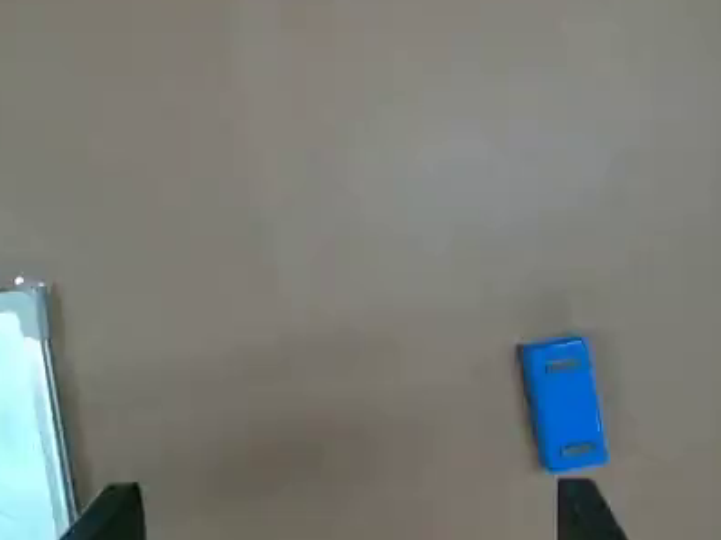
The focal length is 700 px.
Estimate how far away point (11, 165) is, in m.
0.61
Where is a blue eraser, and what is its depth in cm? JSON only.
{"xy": [557, 363], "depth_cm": 58.2}
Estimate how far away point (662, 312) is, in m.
0.62
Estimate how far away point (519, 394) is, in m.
0.62
